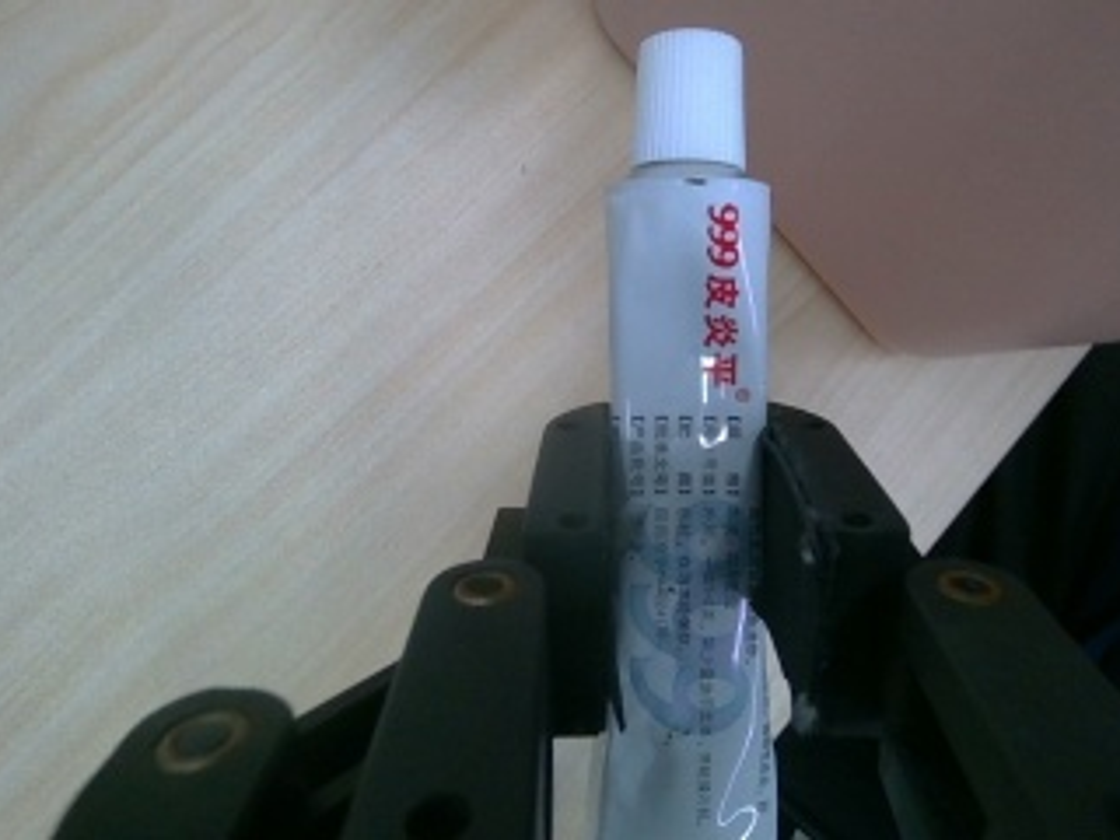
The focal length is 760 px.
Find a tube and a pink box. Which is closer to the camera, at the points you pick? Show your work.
Tube: at (684, 369), depth: about 9.5 cm
Pink box: at (992, 159), depth: about 13.9 cm
Comparison: 9.5 < 13.9
Closer to the camera: tube
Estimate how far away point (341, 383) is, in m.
0.189
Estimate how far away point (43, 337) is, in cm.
17.2
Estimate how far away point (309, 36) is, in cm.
18.6
